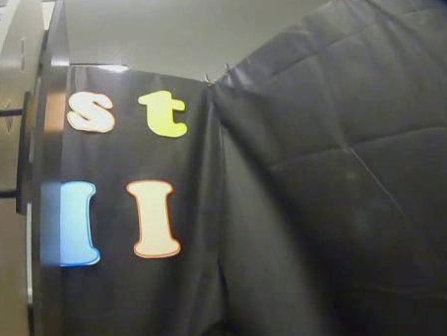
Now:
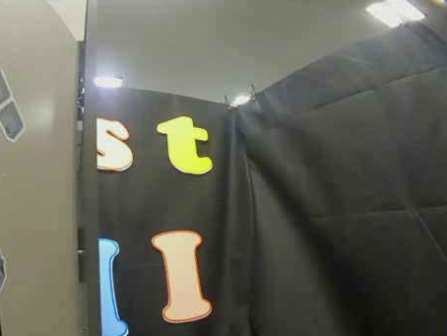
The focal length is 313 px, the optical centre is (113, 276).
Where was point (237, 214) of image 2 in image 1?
[210, 172]
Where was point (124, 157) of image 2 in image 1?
[107, 121]
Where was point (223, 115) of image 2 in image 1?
[203, 91]
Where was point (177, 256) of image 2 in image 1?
[149, 201]
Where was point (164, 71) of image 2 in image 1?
[151, 53]
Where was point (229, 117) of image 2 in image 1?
[207, 92]
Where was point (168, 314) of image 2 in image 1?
[139, 250]
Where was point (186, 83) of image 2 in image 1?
[172, 65]
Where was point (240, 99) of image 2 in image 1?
[217, 76]
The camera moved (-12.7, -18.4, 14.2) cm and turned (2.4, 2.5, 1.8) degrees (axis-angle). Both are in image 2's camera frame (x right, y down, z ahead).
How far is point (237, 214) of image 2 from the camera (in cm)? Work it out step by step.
Match in image 1: (210, 172)
Lens distortion: too large to triangulate
Depth by eye ≈ 103.9 cm
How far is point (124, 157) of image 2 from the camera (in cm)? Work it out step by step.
Match in image 1: (107, 121)
Lens distortion: too large to triangulate
Depth by eye ≈ 93.9 cm
